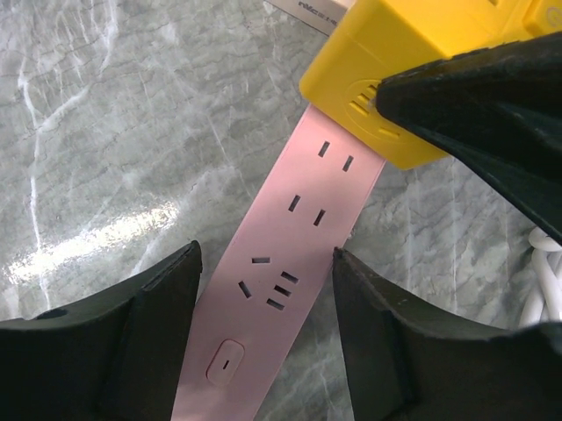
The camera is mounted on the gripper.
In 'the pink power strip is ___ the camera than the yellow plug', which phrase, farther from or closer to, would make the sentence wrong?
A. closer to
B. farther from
A.
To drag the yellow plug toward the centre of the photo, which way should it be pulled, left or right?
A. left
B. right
A.
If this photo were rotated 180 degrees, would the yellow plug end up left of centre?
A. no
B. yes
B.
